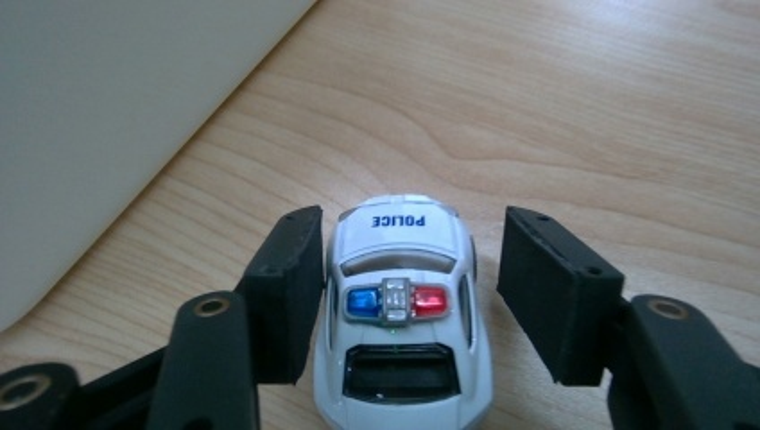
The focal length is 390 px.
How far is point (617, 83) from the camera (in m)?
0.142
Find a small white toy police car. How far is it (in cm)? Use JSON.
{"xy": [402, 353], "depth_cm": 7.8}
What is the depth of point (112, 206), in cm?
12.9
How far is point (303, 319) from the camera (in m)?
0.078
